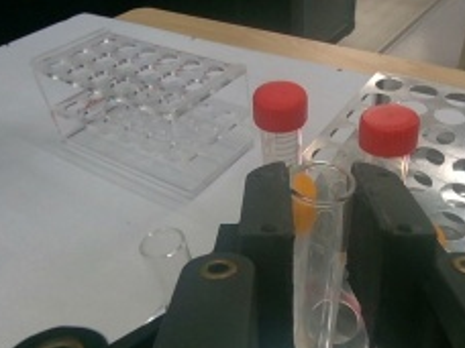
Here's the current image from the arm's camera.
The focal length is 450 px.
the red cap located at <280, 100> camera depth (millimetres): 165
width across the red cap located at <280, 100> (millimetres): 20
